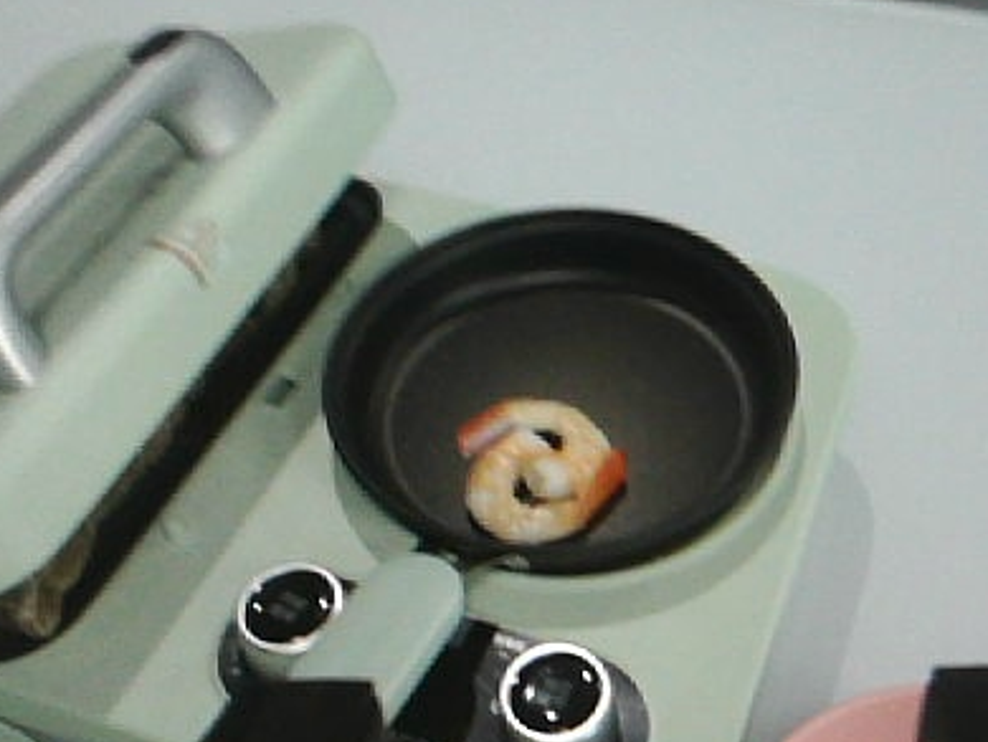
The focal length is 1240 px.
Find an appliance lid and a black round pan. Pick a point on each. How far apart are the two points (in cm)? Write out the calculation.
Appliance lid: at (26, 320), depth ≈ 35.3 cm
Black round pan: at (616, 315), depth ≈ 48.3 cm
Difference across the image ≈ 16.6 cm
Depth difference = 48.3 − 35.3 = 13.0 cm
Straight-line distance = √(difference across the image² + depth difference²) = √(16.6² + 13.0²) = 21.1 cm
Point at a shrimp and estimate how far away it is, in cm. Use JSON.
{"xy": [543, 477], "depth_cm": 41.1}
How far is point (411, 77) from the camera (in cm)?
70.6
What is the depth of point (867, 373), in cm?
54.2
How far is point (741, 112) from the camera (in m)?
0.676
